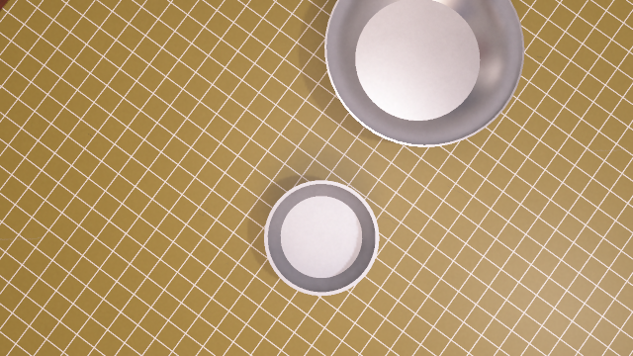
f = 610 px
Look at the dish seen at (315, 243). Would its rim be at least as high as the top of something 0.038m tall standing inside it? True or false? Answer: False.
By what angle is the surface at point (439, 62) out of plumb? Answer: 90 degrees.
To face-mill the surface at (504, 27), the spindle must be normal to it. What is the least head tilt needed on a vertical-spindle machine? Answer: 56 degrees.
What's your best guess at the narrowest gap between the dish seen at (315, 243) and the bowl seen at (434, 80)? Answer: 0.033m.
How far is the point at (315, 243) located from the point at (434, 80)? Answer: 0.119m.
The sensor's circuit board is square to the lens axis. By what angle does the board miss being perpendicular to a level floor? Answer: 86 degrees.
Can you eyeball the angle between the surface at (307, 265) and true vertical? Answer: 90 degrees.
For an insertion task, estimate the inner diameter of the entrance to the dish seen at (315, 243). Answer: 0.060m.
